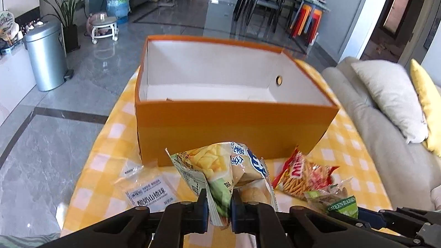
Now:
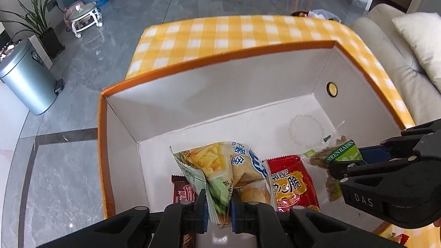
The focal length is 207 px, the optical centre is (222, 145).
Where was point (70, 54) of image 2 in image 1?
[84, 55]
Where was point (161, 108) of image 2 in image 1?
[172, 62]
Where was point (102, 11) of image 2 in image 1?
[119, 29]
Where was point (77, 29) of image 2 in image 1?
[95, 35]
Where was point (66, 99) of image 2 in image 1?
[72, 86]
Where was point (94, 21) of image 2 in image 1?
[111, 34]
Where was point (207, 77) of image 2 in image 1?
[203, 50]
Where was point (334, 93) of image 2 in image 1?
[280, 82]
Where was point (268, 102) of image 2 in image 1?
[236, 84]
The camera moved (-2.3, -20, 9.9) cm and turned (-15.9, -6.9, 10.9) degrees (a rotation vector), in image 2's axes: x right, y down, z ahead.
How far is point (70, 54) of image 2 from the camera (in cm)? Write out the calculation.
Same point in image 1: (84, 55)
Lens distortion: too large to triangulate
Depth by eye ≈ 103.8 cm
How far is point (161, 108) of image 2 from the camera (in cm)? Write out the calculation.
Same point in image 1: (172, 62)
Lens distortion: too large to triangulate
Depth by eye ≈ 22.9 cm
